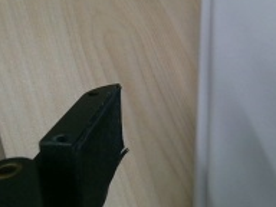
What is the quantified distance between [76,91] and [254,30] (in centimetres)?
9.9

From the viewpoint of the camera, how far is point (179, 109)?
167 millimetres

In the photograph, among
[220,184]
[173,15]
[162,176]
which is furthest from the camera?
[173,15]

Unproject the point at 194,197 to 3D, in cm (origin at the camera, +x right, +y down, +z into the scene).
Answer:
(2.7, 4.3, 14.5)

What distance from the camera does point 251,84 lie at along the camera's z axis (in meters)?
0.136

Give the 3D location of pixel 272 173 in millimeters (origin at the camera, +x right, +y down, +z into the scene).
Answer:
(56, 29, 126)

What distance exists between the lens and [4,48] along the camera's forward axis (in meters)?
0.190

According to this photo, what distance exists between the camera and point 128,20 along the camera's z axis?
0.184 meters

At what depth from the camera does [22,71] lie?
185mm

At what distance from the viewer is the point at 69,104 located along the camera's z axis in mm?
176

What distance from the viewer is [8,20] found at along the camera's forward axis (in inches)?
7.66

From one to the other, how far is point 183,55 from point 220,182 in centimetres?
7.5

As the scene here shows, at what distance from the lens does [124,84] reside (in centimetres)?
17.4

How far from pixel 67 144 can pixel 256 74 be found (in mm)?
99

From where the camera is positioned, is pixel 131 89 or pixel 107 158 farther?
pixel 131 89

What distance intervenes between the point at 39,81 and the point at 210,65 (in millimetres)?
96

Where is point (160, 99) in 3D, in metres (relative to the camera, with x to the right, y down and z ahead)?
(0.013, -0.002, 0.169)

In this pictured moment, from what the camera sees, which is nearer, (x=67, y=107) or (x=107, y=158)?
(x=107, y=158)

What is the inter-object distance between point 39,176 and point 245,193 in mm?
87

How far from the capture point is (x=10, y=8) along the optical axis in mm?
197

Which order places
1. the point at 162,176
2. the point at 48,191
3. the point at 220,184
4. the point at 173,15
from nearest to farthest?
the point at 48,191, the point at 220,184, the point at 162,176, the point at 173,15

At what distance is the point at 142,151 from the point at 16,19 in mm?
109

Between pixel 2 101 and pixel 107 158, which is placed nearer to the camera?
pixel 107 158
